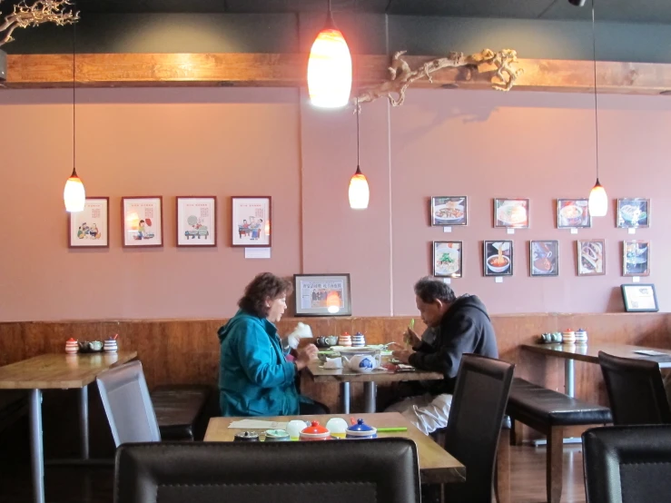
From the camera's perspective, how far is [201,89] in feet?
18.0

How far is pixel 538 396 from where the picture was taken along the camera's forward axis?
4207 millimetres

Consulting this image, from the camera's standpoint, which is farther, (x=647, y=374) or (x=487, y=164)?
(x=487, y=164)

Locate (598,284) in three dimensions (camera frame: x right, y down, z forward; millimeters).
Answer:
(2398, 302, 5746)

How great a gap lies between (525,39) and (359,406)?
11.7 feet

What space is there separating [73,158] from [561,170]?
170 inches

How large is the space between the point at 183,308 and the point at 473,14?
11.9 feet

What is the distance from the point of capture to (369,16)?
5.50 meters

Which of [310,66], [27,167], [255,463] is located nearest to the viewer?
[255,463]

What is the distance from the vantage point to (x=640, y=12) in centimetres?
561

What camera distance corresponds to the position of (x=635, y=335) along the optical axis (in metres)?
5.59

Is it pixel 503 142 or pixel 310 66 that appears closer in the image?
pixel 310 66

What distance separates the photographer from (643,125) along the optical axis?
231 inches

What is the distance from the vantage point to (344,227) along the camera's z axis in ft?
18.0

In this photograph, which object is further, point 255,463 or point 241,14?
point 241,14

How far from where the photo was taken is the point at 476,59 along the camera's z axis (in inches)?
209

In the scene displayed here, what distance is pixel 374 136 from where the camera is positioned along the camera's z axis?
5.54 m

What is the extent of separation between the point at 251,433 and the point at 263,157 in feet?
11.6

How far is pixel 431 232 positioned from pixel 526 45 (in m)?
1.90

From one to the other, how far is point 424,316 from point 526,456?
1.67 meters

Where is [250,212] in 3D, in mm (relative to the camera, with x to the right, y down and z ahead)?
(-737, -333, 5449)

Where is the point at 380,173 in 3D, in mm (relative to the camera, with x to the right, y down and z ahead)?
(399, -682, 5543)

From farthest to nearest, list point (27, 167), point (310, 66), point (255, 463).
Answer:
point (27, 167), point (310, 66), point (255, 463)
